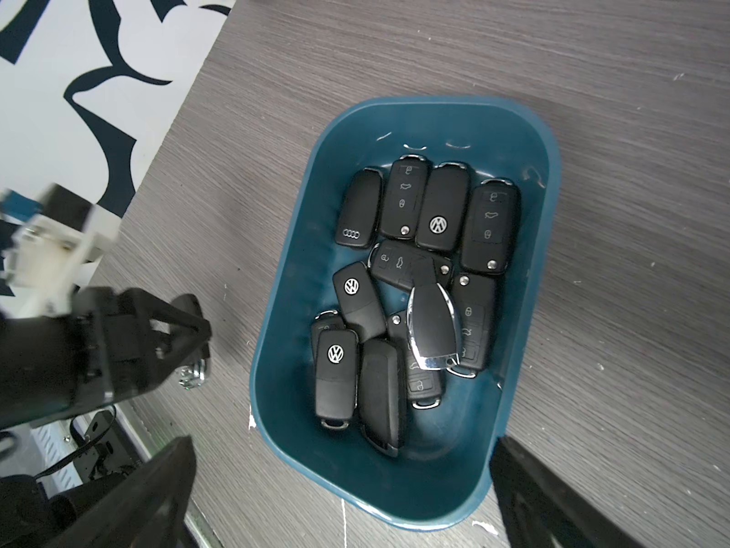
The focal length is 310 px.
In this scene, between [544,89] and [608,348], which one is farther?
[544,89]

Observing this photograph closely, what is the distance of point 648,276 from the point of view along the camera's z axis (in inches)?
8.11

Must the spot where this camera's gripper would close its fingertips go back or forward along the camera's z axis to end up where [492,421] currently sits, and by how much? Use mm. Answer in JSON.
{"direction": "forward", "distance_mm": 73}

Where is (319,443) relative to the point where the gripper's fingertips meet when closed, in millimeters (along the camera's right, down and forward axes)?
(-30, 62, 123)

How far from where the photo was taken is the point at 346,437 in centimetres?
23.1

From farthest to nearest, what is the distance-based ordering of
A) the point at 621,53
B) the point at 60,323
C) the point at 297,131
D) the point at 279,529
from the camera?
the point at 297,131 > the point at 279,529 > the point at 621,53 > the point at 60,323

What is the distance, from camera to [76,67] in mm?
363

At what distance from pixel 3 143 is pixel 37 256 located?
1.010 ft

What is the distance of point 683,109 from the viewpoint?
0.215 metres

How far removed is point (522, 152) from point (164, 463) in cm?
24.1

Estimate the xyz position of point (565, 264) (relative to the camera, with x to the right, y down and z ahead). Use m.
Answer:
(0.142, -0.006, 0.223)

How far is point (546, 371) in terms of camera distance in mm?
217

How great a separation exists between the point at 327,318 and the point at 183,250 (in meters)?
0.233

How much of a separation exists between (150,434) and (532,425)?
0.384 meters

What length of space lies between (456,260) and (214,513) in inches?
12.49

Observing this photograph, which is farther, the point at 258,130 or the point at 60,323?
the point at 258,130

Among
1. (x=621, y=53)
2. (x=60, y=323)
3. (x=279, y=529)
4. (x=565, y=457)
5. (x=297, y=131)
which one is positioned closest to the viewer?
(x=60, y=323)

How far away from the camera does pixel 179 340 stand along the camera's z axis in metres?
0.227

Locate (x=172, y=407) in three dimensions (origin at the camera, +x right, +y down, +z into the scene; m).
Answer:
(-0.214, 0.137, 0.331)

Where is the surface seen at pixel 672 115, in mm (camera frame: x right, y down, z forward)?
(208, -100, 217)

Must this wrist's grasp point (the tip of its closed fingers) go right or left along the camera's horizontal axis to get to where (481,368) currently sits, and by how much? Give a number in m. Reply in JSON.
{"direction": "right", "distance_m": 0.082}

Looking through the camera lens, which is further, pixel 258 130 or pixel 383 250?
pixel 258 130

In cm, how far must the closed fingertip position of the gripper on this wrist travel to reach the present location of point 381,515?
11.5

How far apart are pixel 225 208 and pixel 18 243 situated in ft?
0.599

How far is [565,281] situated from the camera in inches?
8.72

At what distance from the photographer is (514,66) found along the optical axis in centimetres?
26.1

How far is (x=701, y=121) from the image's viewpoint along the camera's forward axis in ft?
0.691
